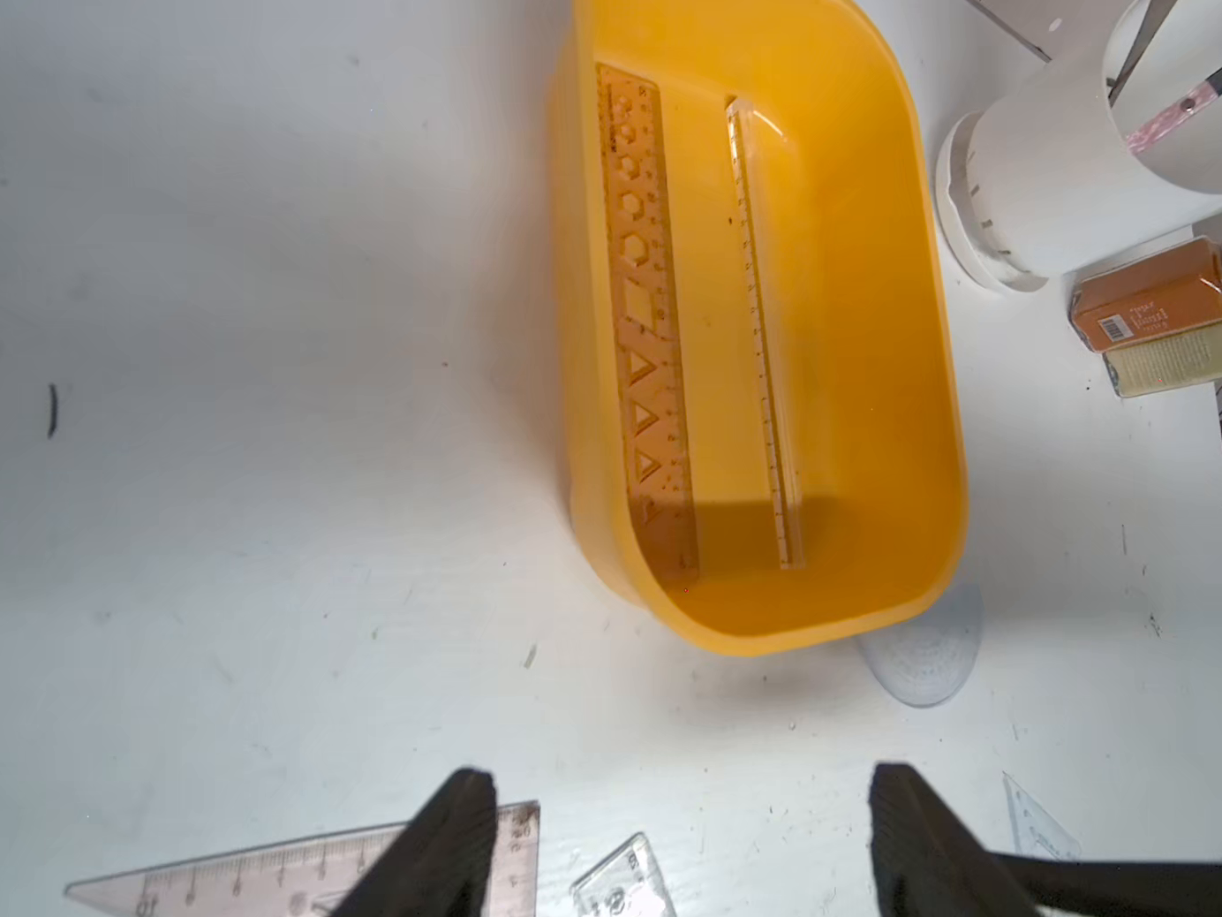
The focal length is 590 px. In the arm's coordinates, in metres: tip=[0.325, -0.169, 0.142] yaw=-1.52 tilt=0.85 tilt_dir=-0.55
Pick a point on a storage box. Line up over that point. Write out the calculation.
Storage box: pixel (902, 348)
Spot straight below the gripper: (482, 679)
Error right in the image ≈ 0.169 m
Error up in the image ≈ 0.129 m
Image right, in the arm's axes = (cos(yaw), sin(yaw)) = (cos(-1.52), sin(-1.52)) = (0.051, -0.999)
Image up, in the arm's axes = (-sin(yaw), cos(yaw)) = (0.999, 0.051)
Move = error right × image right + error up × image up = 0.169 × (0.051, -0.999) + 0.129 × (0.999, 0.051) = (0.137, -0.162) m
Target = tip + move = (0.325, -0.169) + (0.137, -0.162) = (0.462, -0.331) m
Distance to move = √(0.137² + (-0.162)²) = 0.212 m
Lined up to begin with (within 0.02 m)? 0.212 ≥ 0.02, so no
